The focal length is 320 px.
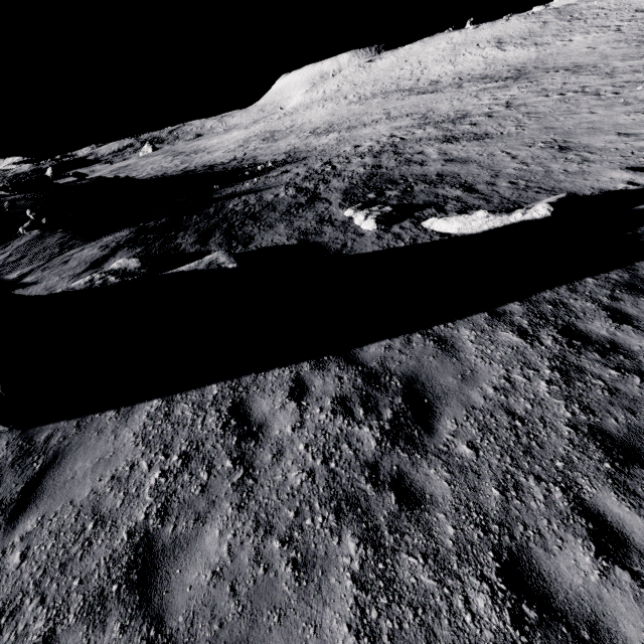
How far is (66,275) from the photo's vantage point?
11.5m

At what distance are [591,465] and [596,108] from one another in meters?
23.9

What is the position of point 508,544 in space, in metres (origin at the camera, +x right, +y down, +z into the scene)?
(1.95, 2.33, 3.36)

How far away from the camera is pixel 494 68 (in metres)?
41.0

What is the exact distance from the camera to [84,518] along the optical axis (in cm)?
427

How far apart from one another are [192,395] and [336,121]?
48545mm

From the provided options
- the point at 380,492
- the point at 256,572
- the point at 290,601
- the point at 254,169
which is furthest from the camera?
the point at 254,169

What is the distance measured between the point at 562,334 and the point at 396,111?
3959 cm

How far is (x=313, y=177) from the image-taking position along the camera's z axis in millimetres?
19234

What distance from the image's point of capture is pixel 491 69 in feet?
135

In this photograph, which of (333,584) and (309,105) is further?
(309,105)

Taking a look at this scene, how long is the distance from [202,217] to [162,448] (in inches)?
514

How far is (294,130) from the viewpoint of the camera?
50.5 m

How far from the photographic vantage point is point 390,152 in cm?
2125

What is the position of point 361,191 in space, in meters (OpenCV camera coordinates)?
(1.85, -6.06, 14.98)

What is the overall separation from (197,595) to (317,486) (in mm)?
1655

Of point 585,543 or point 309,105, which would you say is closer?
point 585,543

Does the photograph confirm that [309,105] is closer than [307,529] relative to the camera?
No

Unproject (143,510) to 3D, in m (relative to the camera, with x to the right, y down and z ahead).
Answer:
(-2.35, 2.48, 4.23)

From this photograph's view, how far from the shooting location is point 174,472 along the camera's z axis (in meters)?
4.61

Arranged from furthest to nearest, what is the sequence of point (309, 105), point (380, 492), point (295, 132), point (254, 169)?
point (309, 105)
point (295, 132)
point (254, 169)
point (380, 492)

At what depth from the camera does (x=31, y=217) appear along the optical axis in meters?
16.2

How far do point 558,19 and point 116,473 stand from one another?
7480 cm
